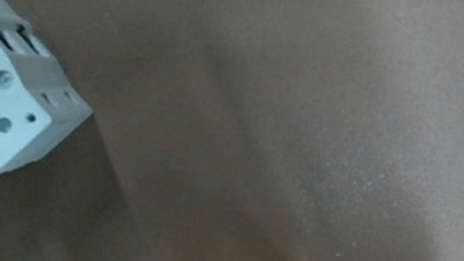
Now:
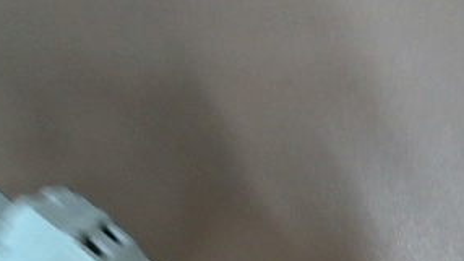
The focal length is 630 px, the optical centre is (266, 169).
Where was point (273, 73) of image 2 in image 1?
out of view
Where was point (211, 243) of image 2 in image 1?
[149, 80]
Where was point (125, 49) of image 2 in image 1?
out of view
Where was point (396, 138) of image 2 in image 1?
out of view
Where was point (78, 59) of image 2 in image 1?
out of view
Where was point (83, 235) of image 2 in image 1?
out of view
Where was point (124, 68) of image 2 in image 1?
out of view
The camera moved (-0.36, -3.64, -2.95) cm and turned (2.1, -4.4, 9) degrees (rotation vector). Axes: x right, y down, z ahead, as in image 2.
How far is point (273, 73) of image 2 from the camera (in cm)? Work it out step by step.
Match in image 1: out of view, so can't triangulate
Depth ≈ 19.0 cm
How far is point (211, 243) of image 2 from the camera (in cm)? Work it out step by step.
Match in image 1: (149, 80)
Lens distortion: small
Without the rotation = (149, 80) rotated by (-2.1, 4.4, -9) degrees = (188, 120)
Disparity in y = 120 − 243 = -123 px
Pixels from centre = 120 − 169 = -49 px
Depth = (focal length × move down − pixels from centre × move ahead) / disparity = (630 × (-3.64) − (-49) × (-2.95)) / (-123) = (-2293.2 − 144.55) / (-123) = -2437.75 / (-123) = 19.8 cm
